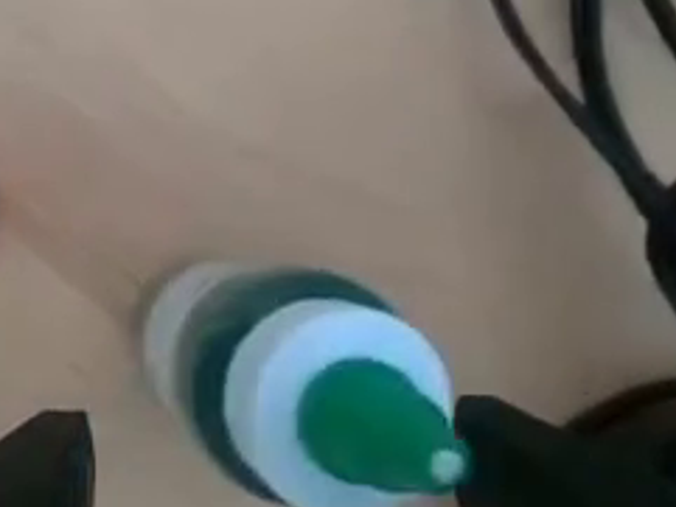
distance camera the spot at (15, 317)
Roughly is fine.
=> I'd estimate 19 centimeters.
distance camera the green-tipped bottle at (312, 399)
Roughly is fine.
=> I'd estimate 11 centimeters.
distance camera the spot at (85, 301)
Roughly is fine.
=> I'd estimate 19 centimeters.
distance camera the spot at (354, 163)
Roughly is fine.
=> I'd estimate 21 centimeters.
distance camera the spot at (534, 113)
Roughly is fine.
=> I'd estimate 22 centimeters.
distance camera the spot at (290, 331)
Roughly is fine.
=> I'd estimate 11 centimeters.
